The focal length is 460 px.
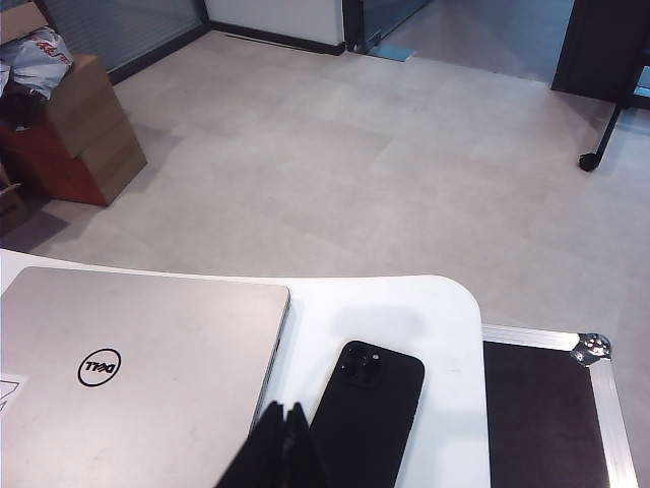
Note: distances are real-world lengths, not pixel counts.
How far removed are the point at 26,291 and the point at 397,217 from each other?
1.205 meters

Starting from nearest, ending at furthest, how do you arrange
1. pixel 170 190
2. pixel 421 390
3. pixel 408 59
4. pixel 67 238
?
pixel 421 390
pixel 67 238
pixel 170 190
pixel 408 59

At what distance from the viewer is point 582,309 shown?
1258 millimetres

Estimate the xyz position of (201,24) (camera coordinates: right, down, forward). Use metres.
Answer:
(-0.791, -1.329, 2.839)

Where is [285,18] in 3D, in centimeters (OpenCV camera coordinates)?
(-24.7, -122.5, 254.3)

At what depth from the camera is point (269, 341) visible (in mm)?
446

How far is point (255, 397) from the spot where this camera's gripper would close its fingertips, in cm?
33.2

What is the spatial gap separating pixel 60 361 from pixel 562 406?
0.571 m

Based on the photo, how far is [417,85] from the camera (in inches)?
85.98

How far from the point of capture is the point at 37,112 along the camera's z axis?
139.4 centimetres

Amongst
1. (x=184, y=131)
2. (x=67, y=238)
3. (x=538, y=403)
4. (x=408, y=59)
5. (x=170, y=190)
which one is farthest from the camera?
(x=408, y=59)

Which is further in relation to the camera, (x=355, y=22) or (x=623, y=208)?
(x=355, y=22)

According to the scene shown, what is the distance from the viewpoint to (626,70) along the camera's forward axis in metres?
1.837

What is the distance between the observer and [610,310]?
1248 millimetres

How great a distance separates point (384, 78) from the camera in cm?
226.0

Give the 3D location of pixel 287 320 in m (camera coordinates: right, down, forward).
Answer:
(-0.045, 0.082, 0.484)

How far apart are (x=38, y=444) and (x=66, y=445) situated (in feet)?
0.087

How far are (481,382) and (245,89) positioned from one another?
2163 millimetres

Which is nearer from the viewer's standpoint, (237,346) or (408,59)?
(237,346)

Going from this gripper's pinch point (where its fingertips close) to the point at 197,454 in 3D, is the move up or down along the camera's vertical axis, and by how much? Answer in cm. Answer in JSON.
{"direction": "down", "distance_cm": 13.5}

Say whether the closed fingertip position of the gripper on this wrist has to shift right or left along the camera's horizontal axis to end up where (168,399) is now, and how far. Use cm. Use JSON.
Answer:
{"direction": "left", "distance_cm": 13.6}

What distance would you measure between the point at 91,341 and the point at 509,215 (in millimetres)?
1367

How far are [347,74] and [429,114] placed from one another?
0.552 metres

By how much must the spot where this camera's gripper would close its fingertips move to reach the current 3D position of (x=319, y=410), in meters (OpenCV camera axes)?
(-0.001, 0.108, 0.304)

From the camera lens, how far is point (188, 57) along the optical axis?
2648 mm

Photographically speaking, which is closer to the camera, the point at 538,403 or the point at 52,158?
the point at 538,403

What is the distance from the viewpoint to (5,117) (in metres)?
1.369
